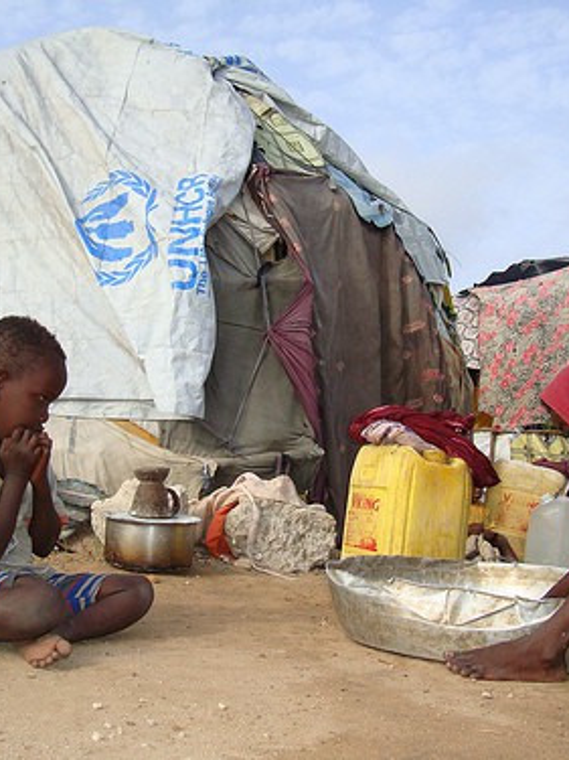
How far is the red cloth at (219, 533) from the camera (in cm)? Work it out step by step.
Edge pixels: (236, 499), (229, 559)
True size: about 26.5 cm
Size in pixels = sqrt((236 - 229)^2 + (559 - 499)^2) = 60 px
Focal length: about 1060 px
Distance from the camera = focal length * true size / size in pixels = 1060 * 26.5 / 60 = 468.2 cm
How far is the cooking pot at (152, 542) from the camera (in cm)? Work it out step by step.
Edge pixels: (103, 541), (197, 543)
True size: about 36.3 cm
Size in pixels = sqrt((197 - 103)^2 + (543 - 541)^2) = 94 px
Distance from the camera = focal length * true size / size in pixels = 1060 * 36.3 / 94 = 409.3 cm
